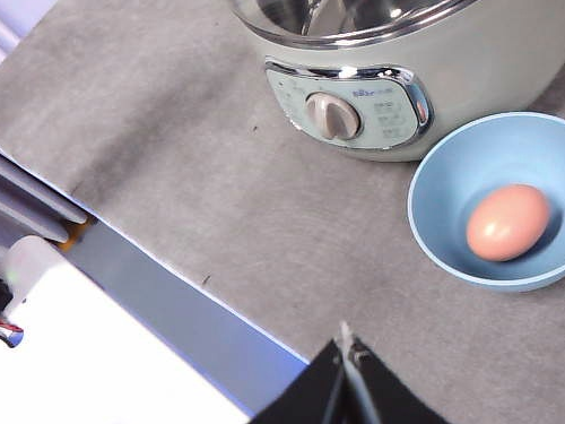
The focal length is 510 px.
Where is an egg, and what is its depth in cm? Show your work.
Pixel: (510, 219)
Edge pixels: (476, 254), (539, 190)
Span in pixels = √((539 − 476)² + (254 − 190)²) = 90 px
Actual span ≈ 5.7 cm
Depth = focal length × actual span / span in pixels = 510 × 5.7 / 90 = 32.3 cm
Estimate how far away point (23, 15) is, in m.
1.33
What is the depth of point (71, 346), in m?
0.45
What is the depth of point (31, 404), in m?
0.44
